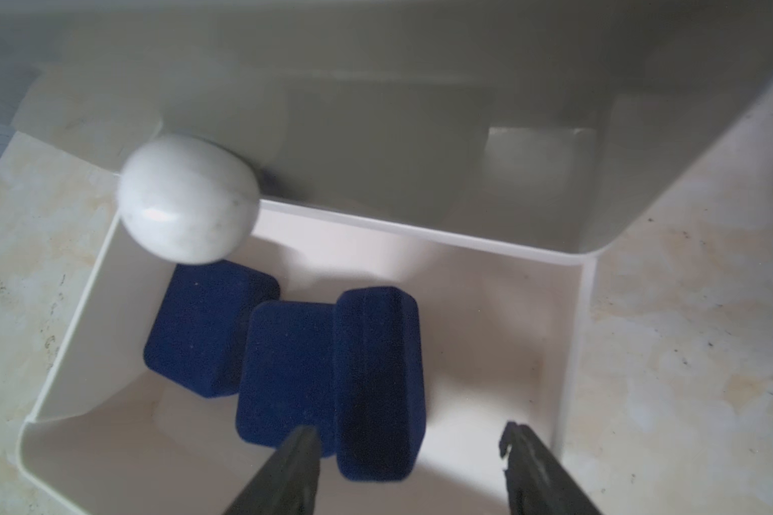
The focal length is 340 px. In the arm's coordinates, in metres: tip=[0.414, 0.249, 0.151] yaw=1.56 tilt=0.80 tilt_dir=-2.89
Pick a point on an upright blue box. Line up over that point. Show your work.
Upright blue box: at (378, 383)
Spot straight below the gripper: (450, 399)
Gap right in the picture ≈ -0.020 m
Gap up in the picture ≈ 0.009 m
Picture right, in the arm's axes = (cos(yaw), sin(yaw)) = (cos(1.56), sin(1.56)) = (0.011, 1.000)
Picture up, in the arm's axes = (-sin(yaw), cos(yaw)) = (-1.000, 0.011)
Move = gap right × picture right + gap up × picture up = -0.020 × (0.011, 1.000) + 0.009 × (-1.000, 0.011) = (-0.009, -0.020) m
Goal = tip + move = (0.414, 0.249) + (-0.009, -0.020) = (0.405, 0.229) m
Distance to move = √((-0.009)² + (-0.020)²) = 0.022 m
Lined up before moving (within 0.02 m)? 0.022 ≥ 0.02, so no
